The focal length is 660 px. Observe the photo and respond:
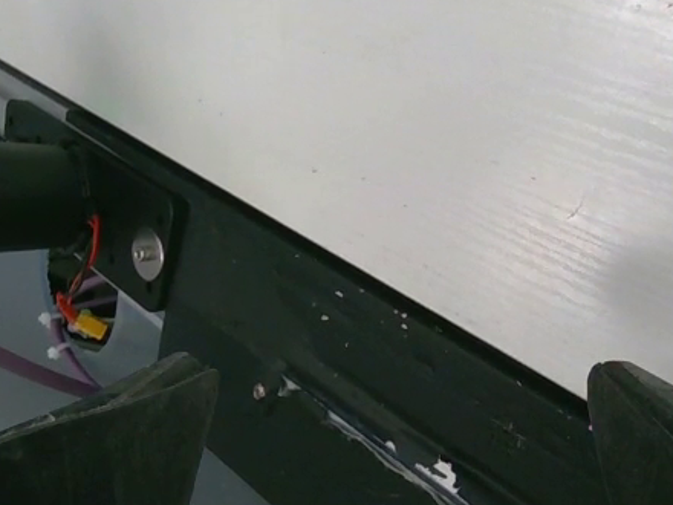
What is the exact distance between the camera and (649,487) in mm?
106

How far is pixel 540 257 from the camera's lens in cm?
22.7

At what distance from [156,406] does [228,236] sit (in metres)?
0.226

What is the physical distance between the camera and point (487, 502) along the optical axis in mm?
247

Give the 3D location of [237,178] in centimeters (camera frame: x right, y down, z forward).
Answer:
(-4.7, -3.6, 33.6)

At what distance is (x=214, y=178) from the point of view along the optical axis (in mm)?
348

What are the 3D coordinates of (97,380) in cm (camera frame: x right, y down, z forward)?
(-15.6, 8.5, 45.0)

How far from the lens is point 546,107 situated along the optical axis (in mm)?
222

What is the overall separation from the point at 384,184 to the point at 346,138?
0.028 m

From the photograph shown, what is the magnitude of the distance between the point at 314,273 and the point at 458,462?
10.6cm

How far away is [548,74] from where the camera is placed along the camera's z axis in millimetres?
221

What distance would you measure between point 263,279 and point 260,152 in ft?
0.199

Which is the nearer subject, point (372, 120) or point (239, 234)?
point (372, 120)

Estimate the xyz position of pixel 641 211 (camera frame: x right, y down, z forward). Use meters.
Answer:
(0.097, -0.013, 0.202)

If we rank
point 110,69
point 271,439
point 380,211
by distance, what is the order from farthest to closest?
point 110,69, point 271,439, point 380,211

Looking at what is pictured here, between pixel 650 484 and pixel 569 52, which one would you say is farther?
pixel 569 52

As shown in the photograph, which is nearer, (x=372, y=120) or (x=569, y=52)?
(x=569, y=52)

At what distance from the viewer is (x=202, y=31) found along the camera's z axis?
1.137 feet

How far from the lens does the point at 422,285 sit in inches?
10.36

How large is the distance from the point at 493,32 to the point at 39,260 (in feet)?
1.249

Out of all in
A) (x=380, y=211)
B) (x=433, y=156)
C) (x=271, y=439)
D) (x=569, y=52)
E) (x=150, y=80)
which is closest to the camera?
(x=569, y=52)

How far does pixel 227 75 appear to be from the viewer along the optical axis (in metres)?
0.336

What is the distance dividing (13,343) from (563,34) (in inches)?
18.74
